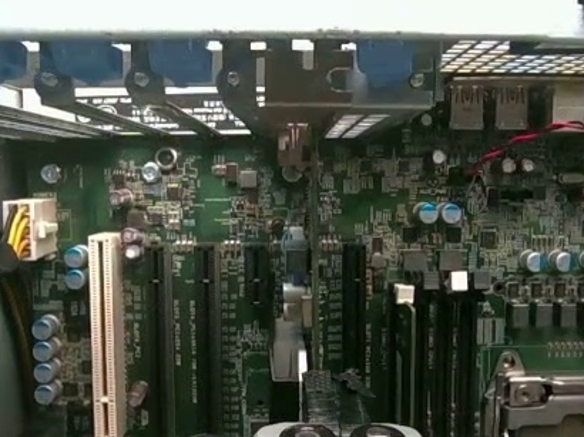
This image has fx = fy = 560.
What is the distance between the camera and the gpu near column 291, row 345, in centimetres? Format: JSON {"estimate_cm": 17.5}
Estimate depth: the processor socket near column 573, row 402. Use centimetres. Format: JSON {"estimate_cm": 23.6}
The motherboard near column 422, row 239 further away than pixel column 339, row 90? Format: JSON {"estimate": true}
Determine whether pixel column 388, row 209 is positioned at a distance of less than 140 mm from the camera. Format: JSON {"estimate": false}
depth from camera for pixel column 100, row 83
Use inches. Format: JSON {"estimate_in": 4.8}
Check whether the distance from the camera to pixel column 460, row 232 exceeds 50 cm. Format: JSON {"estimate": false}
